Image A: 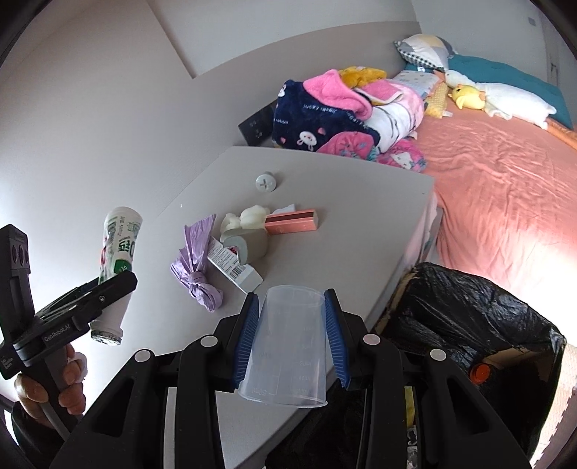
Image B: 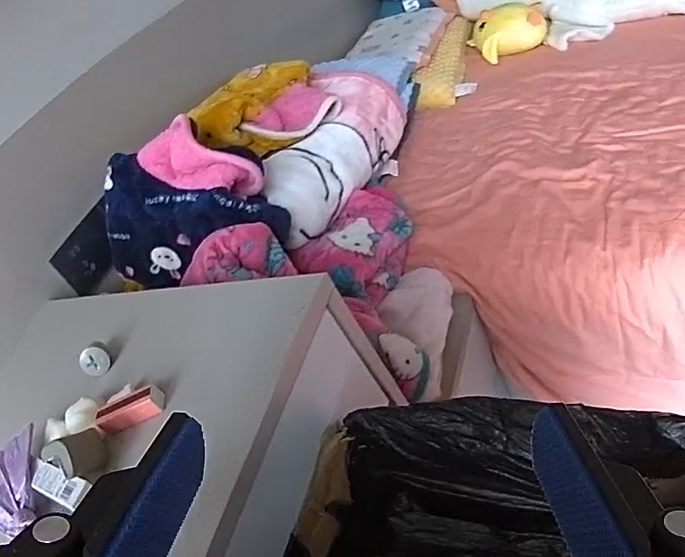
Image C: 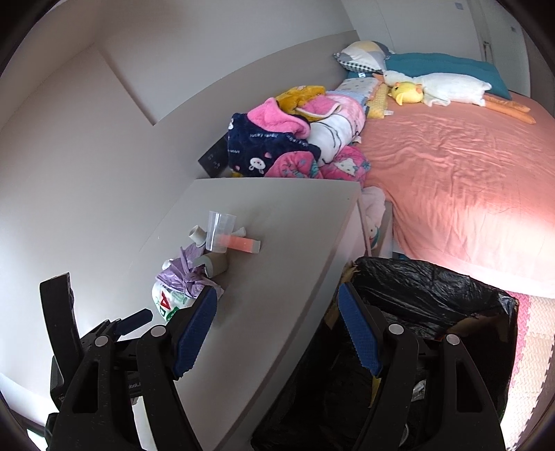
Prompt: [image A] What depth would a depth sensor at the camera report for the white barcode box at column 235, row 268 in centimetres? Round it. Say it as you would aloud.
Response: Twenty-five centimetres.

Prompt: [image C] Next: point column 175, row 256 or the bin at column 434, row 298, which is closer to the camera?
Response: The bin at column 434, row 298.

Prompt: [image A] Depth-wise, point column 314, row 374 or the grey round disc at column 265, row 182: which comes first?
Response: Point column 314, row 374.

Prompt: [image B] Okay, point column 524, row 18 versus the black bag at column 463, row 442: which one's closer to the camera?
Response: The black bag at column 463, row 442.

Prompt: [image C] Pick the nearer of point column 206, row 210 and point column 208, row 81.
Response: Point column 206, row 210.

